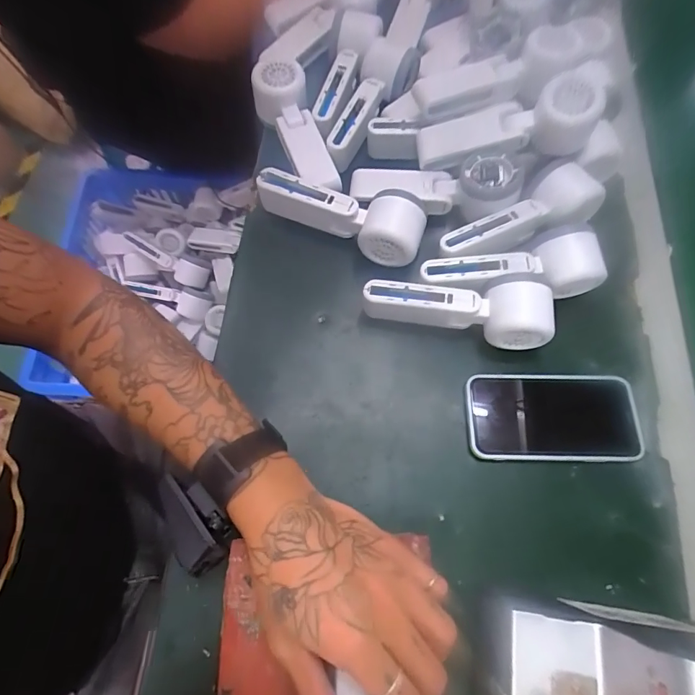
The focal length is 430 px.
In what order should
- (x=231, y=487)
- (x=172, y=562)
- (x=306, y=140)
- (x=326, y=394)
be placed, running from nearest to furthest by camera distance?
(x=231, y=487)
(x=172, y=562)
(x=326, y=394)
(x=306, y=140)

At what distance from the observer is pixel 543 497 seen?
366 millimetres

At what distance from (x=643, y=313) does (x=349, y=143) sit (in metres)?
0.326

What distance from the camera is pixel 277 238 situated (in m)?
0.427

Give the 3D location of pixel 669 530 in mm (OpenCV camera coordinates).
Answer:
(255, 145, 350)

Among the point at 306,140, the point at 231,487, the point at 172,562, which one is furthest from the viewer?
the point at 306,140

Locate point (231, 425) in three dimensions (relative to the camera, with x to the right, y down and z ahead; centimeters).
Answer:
(-8.2, 5.4, 30.4)

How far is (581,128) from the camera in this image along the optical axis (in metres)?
0.397

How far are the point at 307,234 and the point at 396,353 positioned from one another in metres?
0.149

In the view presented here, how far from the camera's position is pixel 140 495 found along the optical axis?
19.05 inches

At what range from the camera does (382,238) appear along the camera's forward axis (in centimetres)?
38.9

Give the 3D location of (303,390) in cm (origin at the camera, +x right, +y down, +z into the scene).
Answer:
(-4.0, 3.8, 39.2)

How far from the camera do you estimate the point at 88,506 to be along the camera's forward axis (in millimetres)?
481

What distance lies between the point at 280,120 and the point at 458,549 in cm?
42.7

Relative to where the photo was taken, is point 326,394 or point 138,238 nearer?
point 326,394

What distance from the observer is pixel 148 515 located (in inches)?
19.10

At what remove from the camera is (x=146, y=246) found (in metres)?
0.747

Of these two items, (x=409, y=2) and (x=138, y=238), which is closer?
(x=409, y=2)

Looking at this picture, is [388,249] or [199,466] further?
[388,249]

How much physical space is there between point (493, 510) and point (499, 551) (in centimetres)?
3.1

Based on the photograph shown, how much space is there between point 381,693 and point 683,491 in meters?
0.294

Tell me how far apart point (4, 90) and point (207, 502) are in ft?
4.545

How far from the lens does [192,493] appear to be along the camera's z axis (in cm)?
30.2
